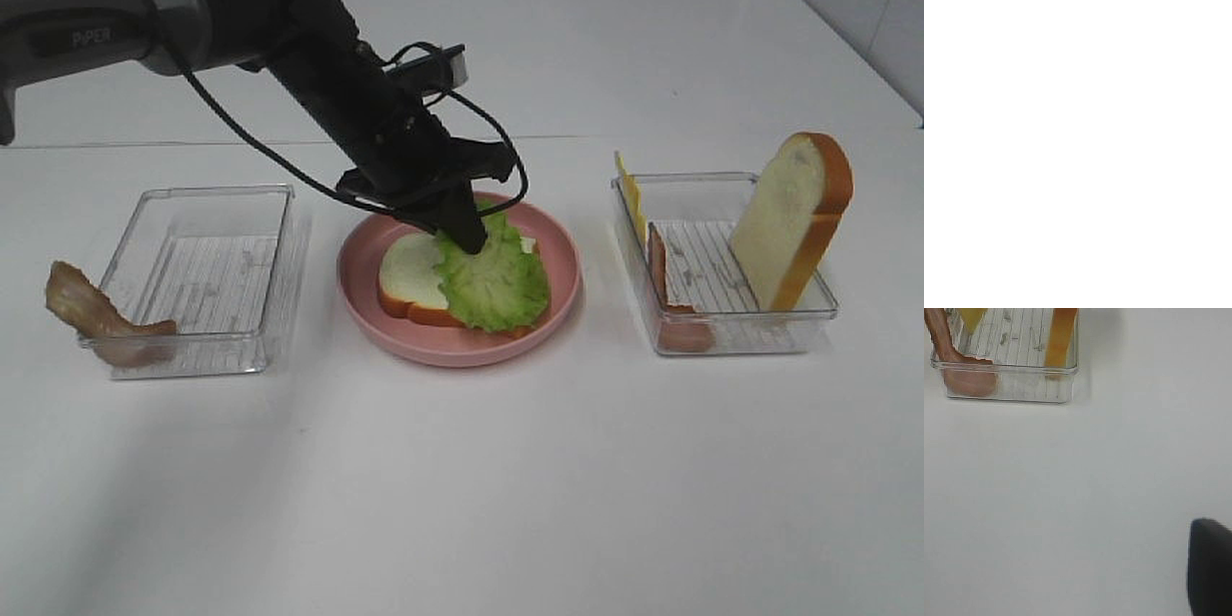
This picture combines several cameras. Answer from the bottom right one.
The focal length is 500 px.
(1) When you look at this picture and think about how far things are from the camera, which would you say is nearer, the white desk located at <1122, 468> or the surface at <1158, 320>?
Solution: The white desk located at <1122, 468>.
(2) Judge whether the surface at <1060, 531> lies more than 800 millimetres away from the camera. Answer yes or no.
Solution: No.
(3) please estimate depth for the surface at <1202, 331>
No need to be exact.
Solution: Approx. 55 centimetres.
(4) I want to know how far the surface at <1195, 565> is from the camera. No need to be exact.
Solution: Approx. 12 centimetres.
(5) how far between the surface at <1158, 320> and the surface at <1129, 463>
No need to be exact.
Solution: Approx. 20 centimetres.
